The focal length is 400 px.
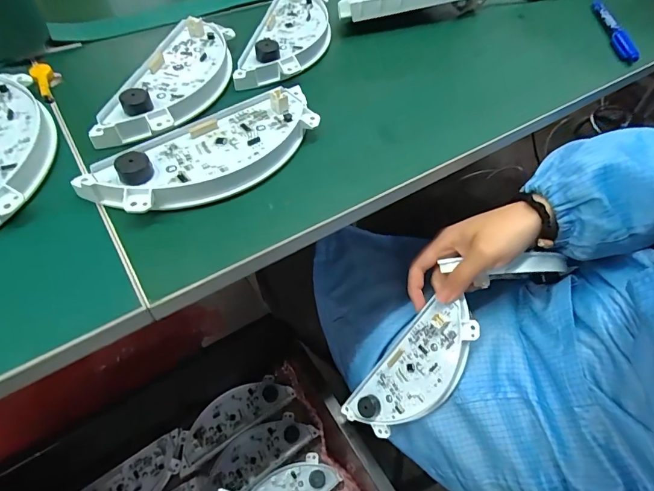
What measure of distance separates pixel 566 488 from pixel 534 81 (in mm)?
383

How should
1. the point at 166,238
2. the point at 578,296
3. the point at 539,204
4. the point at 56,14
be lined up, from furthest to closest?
1. the point at 56,14
2. the point at 578,296
3. the point at 539,204
4. the point at 166,238

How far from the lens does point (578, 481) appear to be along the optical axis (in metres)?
0.32

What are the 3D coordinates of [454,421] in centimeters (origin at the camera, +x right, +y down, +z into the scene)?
(12.1, 16.7, 38.2)

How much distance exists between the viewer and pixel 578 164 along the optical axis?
33.7cm

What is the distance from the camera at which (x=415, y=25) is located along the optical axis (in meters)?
0.44

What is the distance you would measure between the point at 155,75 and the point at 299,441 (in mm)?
491

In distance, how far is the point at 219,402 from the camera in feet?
1.96

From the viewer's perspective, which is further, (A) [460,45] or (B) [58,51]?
(A) [460,45]

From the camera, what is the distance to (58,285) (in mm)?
251

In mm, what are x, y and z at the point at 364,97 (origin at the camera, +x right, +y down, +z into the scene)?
(35, -139, 377)

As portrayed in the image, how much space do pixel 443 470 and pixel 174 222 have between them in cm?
35.4

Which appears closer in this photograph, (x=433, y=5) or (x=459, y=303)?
(x=459, y=303)

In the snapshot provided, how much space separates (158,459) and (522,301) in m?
0.51

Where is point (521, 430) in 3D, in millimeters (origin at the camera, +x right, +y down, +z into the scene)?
(175, 166, 361)

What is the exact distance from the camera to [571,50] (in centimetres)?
44.3

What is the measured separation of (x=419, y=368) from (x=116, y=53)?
434 mm

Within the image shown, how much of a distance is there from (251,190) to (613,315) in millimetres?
320

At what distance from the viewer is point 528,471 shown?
348 millimetres

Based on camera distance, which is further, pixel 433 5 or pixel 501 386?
pixel 433 5

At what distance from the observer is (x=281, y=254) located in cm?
26.4

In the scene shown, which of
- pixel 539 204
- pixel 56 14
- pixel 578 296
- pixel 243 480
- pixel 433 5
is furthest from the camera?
pixel 56 14

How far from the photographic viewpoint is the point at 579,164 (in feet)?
1.11
